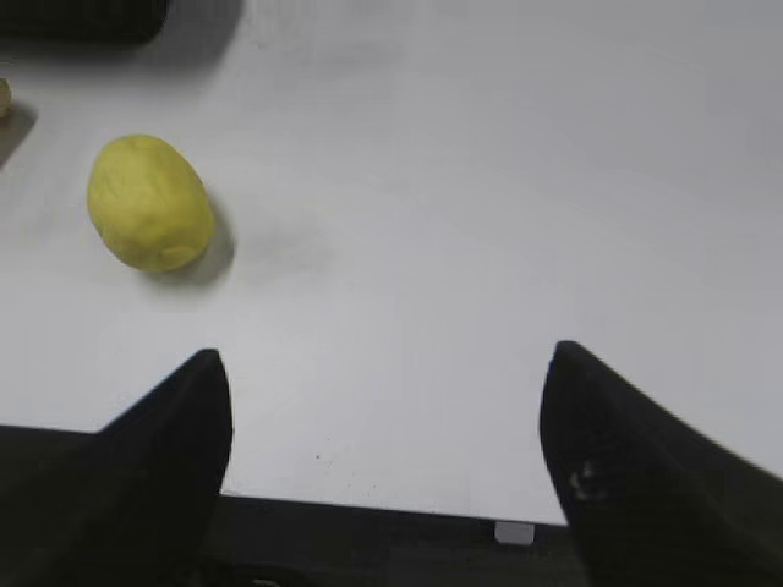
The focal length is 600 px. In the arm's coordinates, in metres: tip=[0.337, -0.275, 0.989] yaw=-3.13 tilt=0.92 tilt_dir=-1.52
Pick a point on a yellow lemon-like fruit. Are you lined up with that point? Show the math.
Yellow lemon-like fruit: at (151, 202)
Going straight down, the gripper lands at: (407, 514)
Error right in the picture ≈ -0.127 m
Error up in the picture ≈ 0.147 m
Picture right, in the arm's axes = (cos(yaw), sin(yaw)) = (cos(-3.13), sin(-3.13)) = (-1.000, -0.012)
Picture up, in the arm's axes = (-sin(yaw), cos(yaw)) = (0.012, -1.000)
Move = error right × picture right + error up × picture up = -0.127 × (-1.000, -0.012) + 0.147 × (0.012, -1.000) = (0.129, -0.145) m
Target = tip + move = (0.337, -0.275) + (0.129, -0.145) = (0.466, -0.420) m
Length of the move = √(0.129² + (-0.145)²) = 0.194 m
Lined up (within 0.02 m)? 0.194 ≥ 0.02, so no
